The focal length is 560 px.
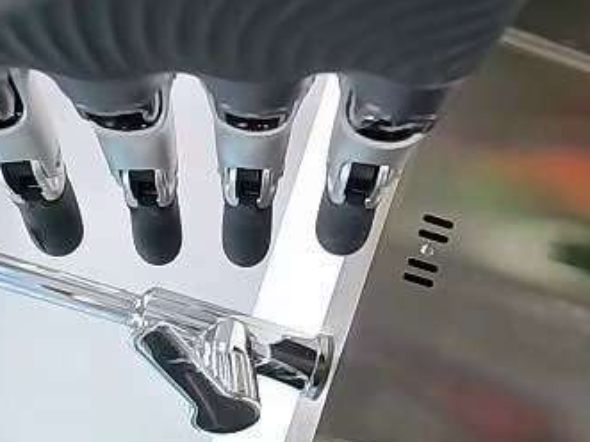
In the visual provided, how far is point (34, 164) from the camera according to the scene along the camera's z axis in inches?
4.96

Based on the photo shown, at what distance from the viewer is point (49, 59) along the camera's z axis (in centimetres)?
6.8

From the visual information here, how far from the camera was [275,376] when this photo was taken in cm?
39.9

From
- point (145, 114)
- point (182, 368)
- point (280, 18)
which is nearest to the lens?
point (280, 18)

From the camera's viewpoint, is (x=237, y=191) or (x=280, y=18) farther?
(x=237, y=191)

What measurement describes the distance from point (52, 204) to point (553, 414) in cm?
38.1

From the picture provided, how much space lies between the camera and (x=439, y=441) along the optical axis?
0.40m

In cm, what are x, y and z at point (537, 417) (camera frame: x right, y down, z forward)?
(16.4, 13.5, 40.7)

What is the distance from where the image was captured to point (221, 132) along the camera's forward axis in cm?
13.0

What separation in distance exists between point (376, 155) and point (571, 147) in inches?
12.15

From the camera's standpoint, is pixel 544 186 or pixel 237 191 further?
pixel 544 186

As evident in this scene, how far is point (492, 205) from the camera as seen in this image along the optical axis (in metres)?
0.39

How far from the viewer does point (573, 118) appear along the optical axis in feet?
1.26

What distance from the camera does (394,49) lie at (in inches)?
2.88

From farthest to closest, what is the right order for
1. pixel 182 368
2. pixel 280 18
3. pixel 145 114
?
pixel 182 368
pixel 145 114
pixel 280 18

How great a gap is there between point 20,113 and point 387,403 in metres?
0.35

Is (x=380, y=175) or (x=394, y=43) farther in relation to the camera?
(x=380, y=175)

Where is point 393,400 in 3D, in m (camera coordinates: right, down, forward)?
(0.066, 0.124, 0.398)

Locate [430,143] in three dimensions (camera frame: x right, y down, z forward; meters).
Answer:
(0.086, -0.050, 0.376)

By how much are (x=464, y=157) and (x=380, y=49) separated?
0.32 m

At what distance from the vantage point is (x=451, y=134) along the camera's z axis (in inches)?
14.83

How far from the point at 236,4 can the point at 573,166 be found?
1.225 feet

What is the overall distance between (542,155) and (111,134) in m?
0.33
